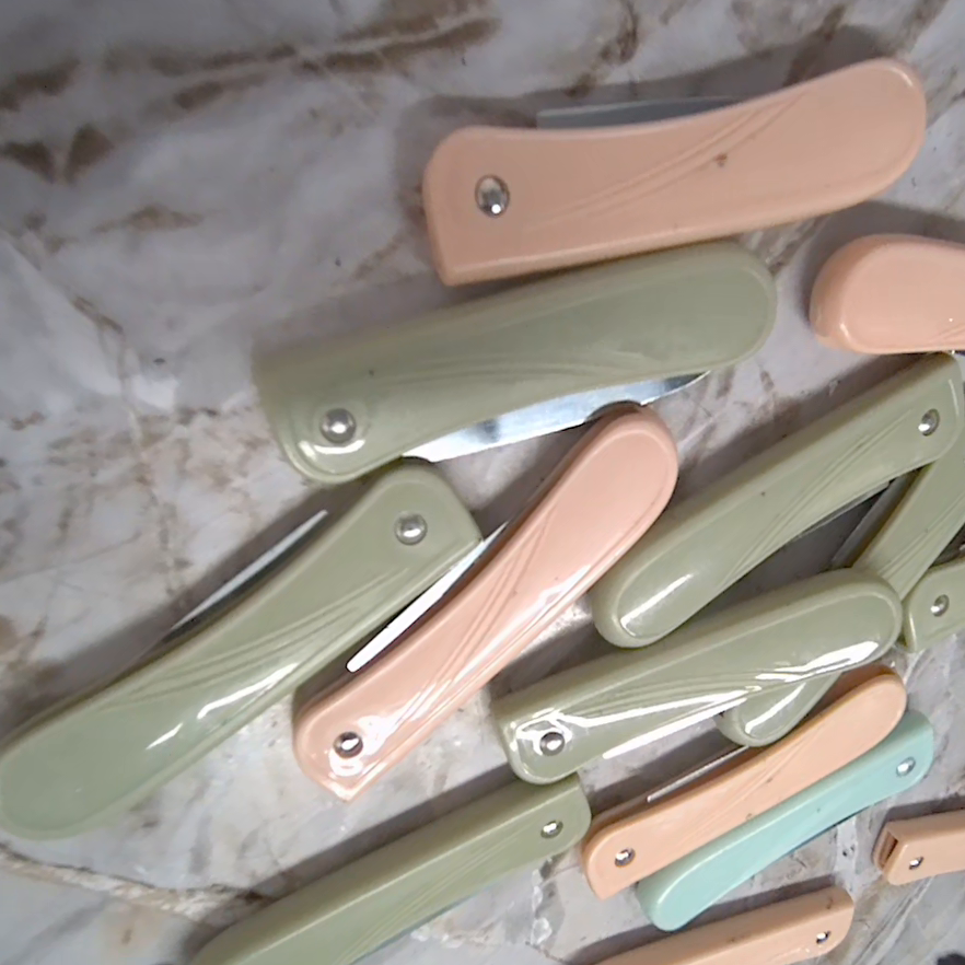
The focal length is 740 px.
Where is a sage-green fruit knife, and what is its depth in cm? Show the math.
Location: (285, 620)
Endpoints: (0, 824), (454, 493)
Size in the image = √((454 − 0)² + (824 − 493)²) = 562 px
Physical size ≈ 9.7 cm
Distance from the camera = focal length × physical size / size in the image = 740 × 9.7 / 562 = 12.8 cm
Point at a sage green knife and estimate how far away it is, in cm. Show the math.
Location: (869, 442)
Endpoints: (594, 619), (960, 379)
Size in the image = √((960 − 594)² + (619 − 379)²) = 438 px
Physical size ≈ 9.9 cm
Distance from the camera = focal length × physical size / size in the image = 740 × 9.9 / 438 = 16.7 cm
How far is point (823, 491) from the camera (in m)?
0.17
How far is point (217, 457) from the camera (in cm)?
13.0
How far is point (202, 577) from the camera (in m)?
0.14
